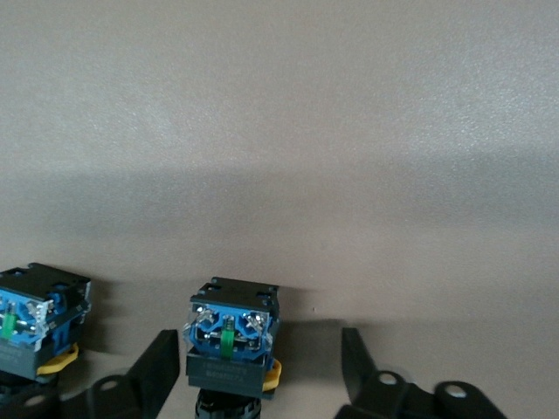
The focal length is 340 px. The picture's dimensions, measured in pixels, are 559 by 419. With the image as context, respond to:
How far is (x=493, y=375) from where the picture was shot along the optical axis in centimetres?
15.0

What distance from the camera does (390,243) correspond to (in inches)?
5.77

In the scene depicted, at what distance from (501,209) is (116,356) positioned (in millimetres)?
195

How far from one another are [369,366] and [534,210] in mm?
93

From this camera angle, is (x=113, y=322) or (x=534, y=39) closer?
(x=534, y=39)

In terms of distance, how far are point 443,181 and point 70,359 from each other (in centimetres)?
19.0

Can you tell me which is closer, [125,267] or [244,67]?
[244,67]

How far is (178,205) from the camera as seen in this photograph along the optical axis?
0.156m

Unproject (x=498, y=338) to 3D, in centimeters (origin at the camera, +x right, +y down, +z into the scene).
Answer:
(9.5, 5.5, 14.7)

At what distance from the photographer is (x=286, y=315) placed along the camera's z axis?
15.9 cm

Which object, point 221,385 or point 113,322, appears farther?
point 113,322

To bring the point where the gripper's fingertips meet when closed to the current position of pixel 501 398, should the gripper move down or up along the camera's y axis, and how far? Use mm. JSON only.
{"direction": "down", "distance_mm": 21}

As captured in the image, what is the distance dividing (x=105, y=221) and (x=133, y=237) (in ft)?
0.052

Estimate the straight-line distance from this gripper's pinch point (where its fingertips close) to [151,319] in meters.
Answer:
0.056

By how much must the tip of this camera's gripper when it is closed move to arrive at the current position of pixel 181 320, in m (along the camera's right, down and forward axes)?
(-0.039, -0.009, 0.002)

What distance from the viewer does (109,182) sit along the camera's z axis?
0.158 metres

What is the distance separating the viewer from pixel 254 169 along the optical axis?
14.9 cm

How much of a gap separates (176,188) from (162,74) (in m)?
0.050

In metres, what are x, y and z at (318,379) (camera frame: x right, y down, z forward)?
(0.017, 0.080, 0.162)

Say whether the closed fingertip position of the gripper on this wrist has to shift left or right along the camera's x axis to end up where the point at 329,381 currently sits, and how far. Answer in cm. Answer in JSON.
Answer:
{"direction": "right", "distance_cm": 3.3}

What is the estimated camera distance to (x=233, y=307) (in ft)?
0.440

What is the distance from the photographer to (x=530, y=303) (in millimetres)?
143

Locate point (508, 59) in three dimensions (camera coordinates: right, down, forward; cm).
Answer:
(8.7, -5.9, 12.9)

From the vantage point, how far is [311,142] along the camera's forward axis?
144mm

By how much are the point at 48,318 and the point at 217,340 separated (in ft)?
0.254
